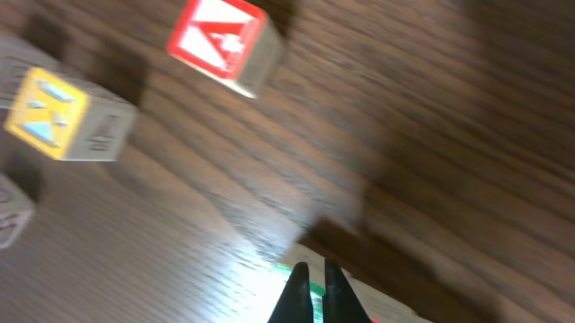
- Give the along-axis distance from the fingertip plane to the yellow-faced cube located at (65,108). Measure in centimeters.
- Around 5.4 cm to go.
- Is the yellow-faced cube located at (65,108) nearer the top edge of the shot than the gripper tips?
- Yes.
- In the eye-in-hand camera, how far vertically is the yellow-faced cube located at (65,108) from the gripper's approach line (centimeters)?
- A correction of 4.2 cm up.
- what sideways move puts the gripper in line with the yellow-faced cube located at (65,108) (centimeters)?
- Close to 9.9 cm to the left.
